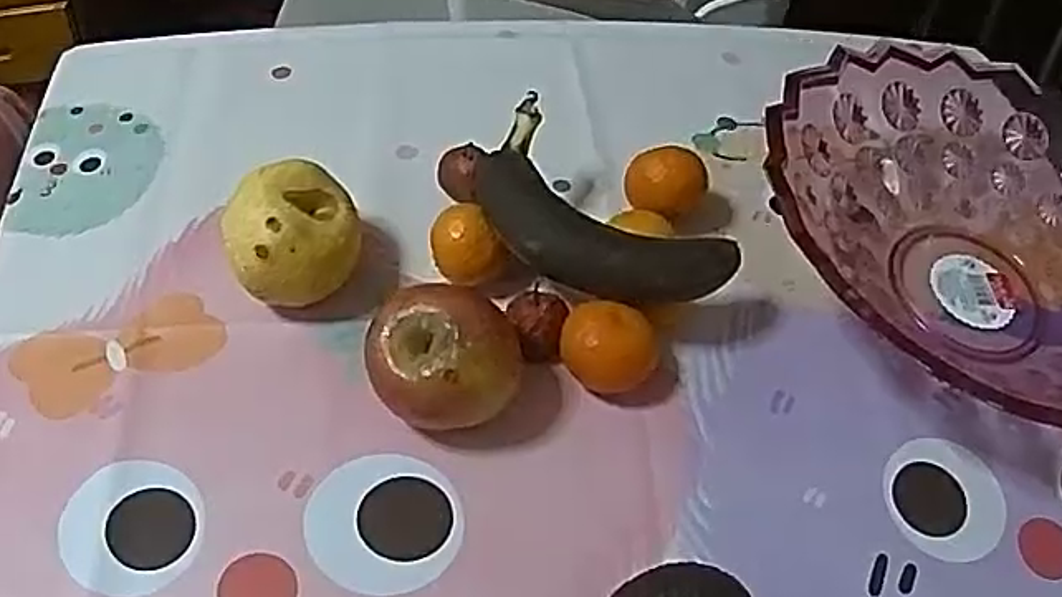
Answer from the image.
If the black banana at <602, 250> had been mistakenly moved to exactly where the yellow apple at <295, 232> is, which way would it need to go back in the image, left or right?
right
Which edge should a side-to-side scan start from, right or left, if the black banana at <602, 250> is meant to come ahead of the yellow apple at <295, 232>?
right
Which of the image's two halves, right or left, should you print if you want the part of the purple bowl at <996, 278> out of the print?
left
